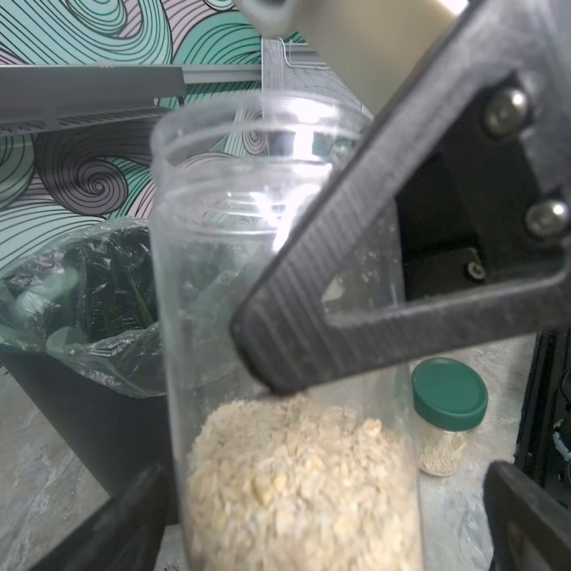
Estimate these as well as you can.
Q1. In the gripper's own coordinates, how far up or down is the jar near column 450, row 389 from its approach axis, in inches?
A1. down: 6.2

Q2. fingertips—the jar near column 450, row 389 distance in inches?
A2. 11.5

